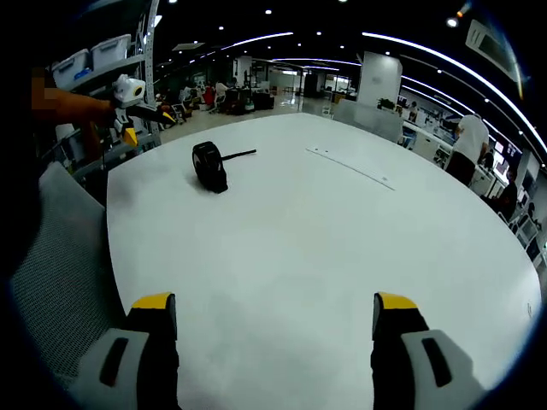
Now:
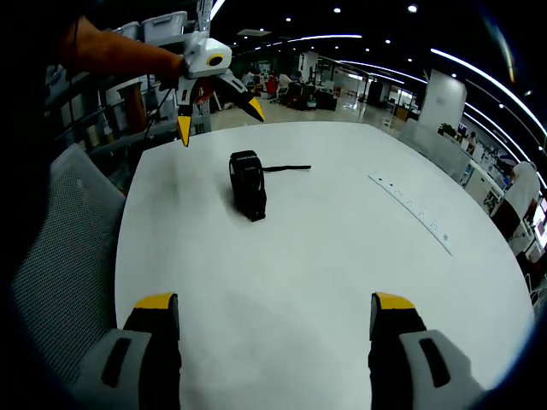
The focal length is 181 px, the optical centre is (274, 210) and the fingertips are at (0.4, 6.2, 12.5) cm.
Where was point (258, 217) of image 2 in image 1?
[222, 189]
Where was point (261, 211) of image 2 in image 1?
[224, 184]
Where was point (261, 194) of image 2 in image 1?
[221, 172]
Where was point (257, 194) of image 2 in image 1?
[218, 173]
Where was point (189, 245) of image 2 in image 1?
[166, 231]
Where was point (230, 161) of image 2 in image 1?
[193, 153]
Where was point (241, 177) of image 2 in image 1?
[205, 160]
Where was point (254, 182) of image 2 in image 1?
[215, 161]
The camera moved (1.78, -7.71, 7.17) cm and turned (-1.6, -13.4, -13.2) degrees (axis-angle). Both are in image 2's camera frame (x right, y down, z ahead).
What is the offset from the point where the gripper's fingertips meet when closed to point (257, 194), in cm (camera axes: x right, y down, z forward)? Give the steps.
Match in image 1: (218, 173)
Lens distortion: too large to triangulate
Estimated depth ≈ 27.5 cm
Right of the camera = (x - centre x) × depth / focal length = (257 - 274) × 27.5 / 181 = -2.6 cm
Down from the camera = (y - centre y) × depth / focal length = (194 - 210) × 27.5 / 181 = -2.4 cm
Offset = (right, down, depth) - fingertips = (-2.6, -2.4, 27.5) - (0.4, 6.2, 12.5) = (-3.0, -8.6, 15.0) cm
Between the fingers? no
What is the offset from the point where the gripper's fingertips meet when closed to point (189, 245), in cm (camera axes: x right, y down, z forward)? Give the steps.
Match in image 1: (166, 231)
Lens distortion: too large to triangulate
Estimated depth ≈ 24.5 cm
Right of the camera ≈ -12.6 cm
Down from the camera ≈ 5.2 cm
Offset = (right, down, depth) - fingertips = (-12.6, 5.2, 24.5) - (0.4, 6.2, 12.5) = (-13.0, -1.0, 12.0) cm
Between the fingers? no
